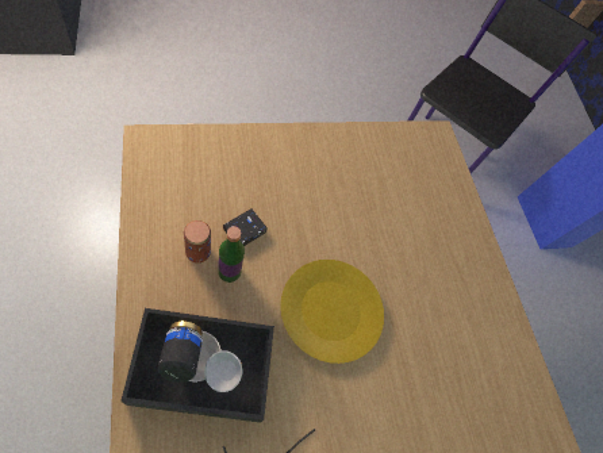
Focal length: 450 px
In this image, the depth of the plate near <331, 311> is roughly 1.164 m.
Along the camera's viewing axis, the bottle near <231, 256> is 1.018 m out.
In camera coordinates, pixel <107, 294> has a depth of 1.855 m.
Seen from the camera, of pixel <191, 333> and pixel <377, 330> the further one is pixel <377, 330>.
